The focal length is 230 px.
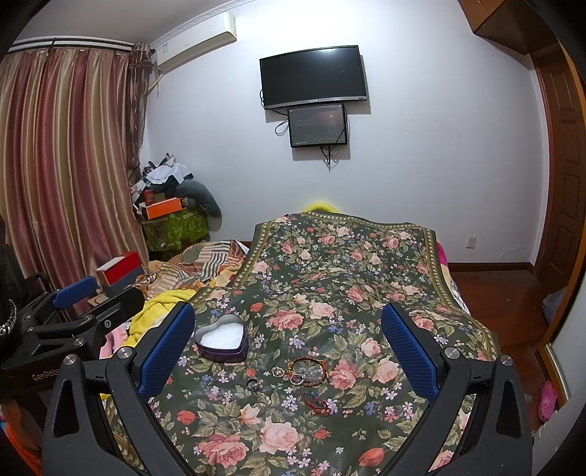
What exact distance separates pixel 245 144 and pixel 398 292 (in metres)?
1.485

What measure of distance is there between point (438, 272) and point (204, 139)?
1.853 metres

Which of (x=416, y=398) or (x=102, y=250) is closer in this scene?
(x=416, y=398)

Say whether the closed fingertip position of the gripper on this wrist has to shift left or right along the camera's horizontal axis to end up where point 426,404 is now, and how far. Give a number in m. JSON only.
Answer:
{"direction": "right", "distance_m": 0.164}

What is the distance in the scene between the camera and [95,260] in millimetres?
1310

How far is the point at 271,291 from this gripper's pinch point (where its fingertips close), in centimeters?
40.9

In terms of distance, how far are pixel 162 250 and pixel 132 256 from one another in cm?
56.9

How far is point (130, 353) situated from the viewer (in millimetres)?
63

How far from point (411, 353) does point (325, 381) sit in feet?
0.923

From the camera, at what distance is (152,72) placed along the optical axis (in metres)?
1.525

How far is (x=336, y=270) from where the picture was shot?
0.674 m

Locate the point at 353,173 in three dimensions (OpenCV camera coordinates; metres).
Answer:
(0.466, -0.472, 1.459)

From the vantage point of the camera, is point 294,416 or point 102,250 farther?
point 102,250

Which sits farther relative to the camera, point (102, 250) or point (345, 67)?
point (102, 250)

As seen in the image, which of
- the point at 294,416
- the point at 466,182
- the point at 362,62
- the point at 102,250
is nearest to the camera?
the point at 294,416

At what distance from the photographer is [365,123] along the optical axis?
1.299 metres

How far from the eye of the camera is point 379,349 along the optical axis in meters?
0.320

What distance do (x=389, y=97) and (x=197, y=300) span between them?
1579 millimetres

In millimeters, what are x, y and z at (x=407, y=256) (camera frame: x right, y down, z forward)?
(445, 54, 740)

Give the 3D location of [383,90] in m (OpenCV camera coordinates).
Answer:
(0.654, -1.013, 1.166)

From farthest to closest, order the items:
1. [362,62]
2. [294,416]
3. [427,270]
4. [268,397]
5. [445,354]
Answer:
[362,62]
[427,270]
[268,397]
[294,416]
[445,354]

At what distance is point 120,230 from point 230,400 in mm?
1804

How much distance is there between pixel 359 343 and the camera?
1.107 ft

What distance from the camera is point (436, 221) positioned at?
4.539ft

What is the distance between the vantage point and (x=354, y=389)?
26.4 cm

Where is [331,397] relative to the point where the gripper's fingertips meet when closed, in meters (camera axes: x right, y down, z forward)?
(0.065, 0.189, 0.138)

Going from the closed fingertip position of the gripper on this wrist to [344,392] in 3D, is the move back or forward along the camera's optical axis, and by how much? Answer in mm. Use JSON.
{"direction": "forward", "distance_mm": 139}
